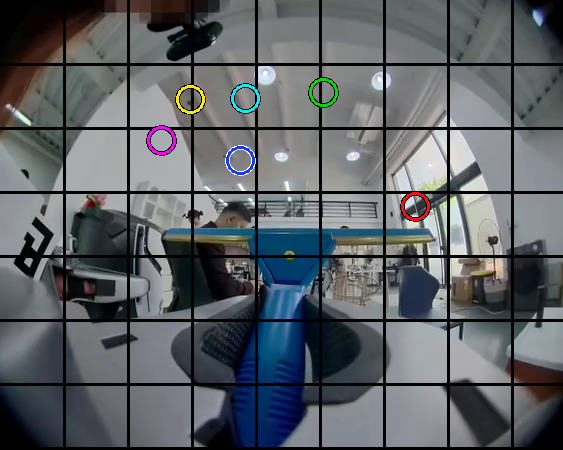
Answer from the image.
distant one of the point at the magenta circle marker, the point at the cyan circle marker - the point at the cyan circle marker
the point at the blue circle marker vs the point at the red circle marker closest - the point at the red circle marker
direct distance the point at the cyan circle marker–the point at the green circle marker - 2.62 m
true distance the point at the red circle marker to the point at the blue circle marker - 7.58 m
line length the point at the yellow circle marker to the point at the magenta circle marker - 3.37 m
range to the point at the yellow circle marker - 3.68 m
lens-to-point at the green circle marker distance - 3.59 m
